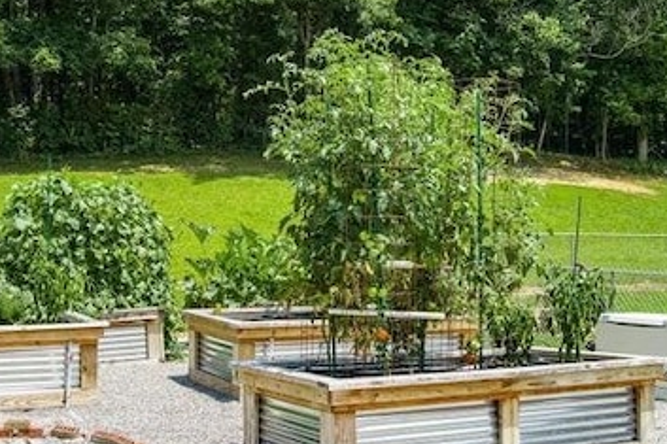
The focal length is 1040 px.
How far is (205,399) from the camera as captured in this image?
329 inches

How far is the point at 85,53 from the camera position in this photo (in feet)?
94.9

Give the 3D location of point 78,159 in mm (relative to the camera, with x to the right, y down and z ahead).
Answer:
(-7171, -1754, 29022)

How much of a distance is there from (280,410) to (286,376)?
0.28 meters

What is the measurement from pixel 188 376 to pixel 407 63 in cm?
383

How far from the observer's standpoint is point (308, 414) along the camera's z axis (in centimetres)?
582

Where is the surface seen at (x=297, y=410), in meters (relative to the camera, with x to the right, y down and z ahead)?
(-0.21, 1.09, 5.93)

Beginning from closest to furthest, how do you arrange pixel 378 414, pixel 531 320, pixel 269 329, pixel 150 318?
pixel 378 414
pixel 531 320
pixel 269 329
pixel 150 318

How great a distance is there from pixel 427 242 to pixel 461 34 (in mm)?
26824

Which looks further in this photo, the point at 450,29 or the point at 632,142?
the point at 632,142

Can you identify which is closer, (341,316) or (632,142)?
(341,316)

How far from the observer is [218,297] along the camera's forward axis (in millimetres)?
10308

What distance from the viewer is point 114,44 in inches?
1135

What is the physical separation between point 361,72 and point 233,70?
26264 millimetres

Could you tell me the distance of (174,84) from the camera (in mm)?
31413

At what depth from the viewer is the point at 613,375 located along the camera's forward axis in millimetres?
6514

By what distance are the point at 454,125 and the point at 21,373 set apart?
382 cm

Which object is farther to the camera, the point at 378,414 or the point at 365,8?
the point at 365,8

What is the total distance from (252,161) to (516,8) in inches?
399

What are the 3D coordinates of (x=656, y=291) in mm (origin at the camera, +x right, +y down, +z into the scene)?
(4978, 1086, 16247)

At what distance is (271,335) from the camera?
28.4 feet

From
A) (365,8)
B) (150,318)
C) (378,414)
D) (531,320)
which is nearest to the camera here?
(378,414)

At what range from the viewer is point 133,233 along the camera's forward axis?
10.5 meters
